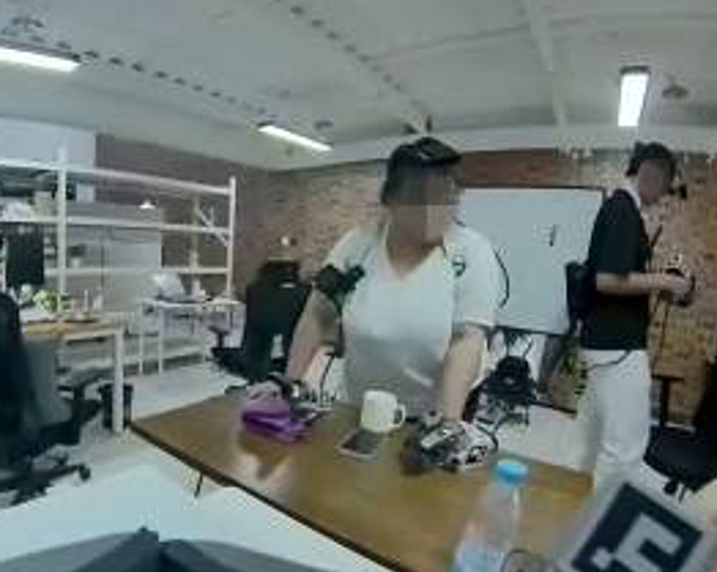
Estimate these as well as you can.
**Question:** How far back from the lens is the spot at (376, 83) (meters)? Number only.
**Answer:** 4.028

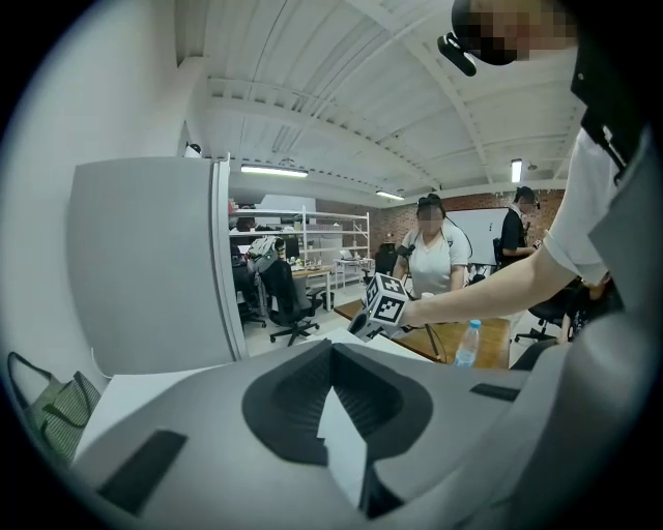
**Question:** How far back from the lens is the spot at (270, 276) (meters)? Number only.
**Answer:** 1.486

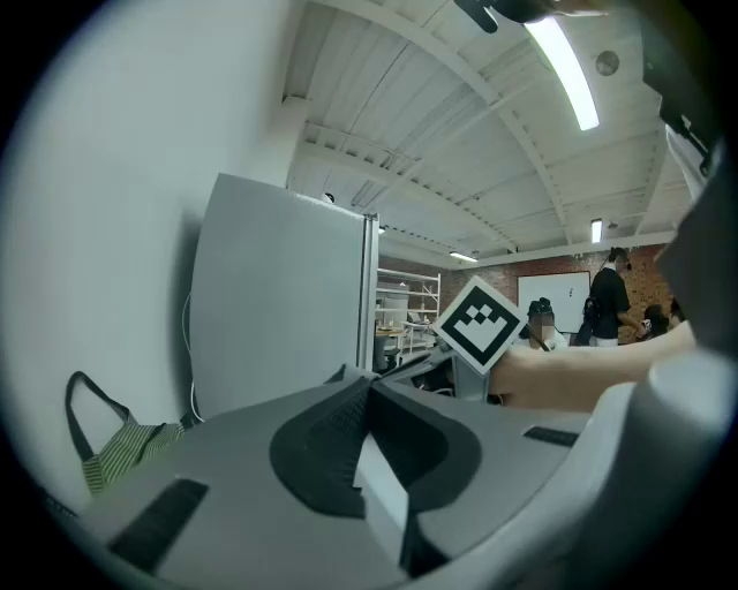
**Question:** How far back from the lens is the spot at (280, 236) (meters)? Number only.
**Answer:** 0.464

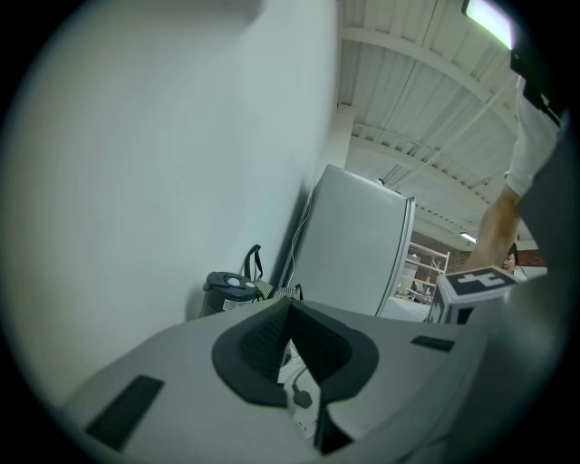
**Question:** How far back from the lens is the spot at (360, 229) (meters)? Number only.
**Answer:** 0.617

